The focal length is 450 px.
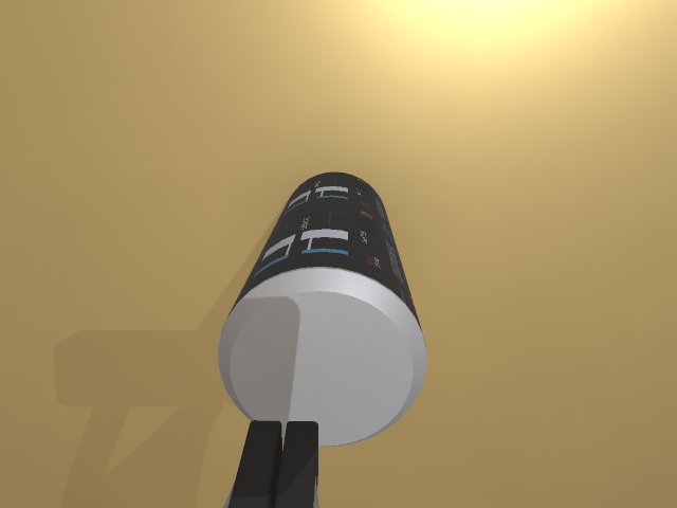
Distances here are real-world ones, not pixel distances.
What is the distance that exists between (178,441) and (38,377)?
0.093 metres

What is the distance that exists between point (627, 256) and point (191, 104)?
0.779 ft

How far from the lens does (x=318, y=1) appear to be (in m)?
0.201

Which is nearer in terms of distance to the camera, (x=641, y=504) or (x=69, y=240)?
(x=69, y=240)

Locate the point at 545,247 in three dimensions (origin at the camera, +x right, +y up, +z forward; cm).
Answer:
(11.0, 0.4, 23.9)

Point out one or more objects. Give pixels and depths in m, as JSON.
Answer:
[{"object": "can", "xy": [326, 319], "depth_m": 0.105}]

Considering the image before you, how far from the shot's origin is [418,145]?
0.222 metres

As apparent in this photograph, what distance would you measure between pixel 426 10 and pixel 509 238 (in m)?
0.119

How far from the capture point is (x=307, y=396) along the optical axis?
11.3cm

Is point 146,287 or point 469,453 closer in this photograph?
point 146,287

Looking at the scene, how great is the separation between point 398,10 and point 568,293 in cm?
17.1

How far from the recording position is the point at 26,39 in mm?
209

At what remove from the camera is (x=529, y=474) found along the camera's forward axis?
0.294m

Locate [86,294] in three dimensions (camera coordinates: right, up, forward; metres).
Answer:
(-0.142, -0.023, 0.254)

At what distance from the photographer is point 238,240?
0.241 m

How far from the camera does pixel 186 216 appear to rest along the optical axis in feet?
0.778

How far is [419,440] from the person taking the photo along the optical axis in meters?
0.286

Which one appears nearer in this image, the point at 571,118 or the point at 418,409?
the point at 571,118
